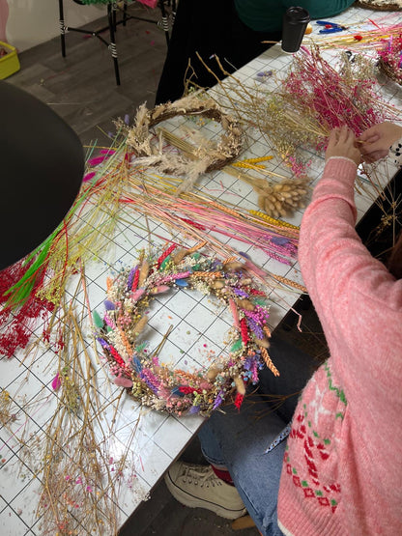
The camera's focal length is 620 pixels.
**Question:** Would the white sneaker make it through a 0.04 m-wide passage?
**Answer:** no

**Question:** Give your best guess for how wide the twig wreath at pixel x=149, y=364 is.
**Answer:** about 0.33 m

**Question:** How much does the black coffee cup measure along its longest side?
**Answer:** about 0.12 m

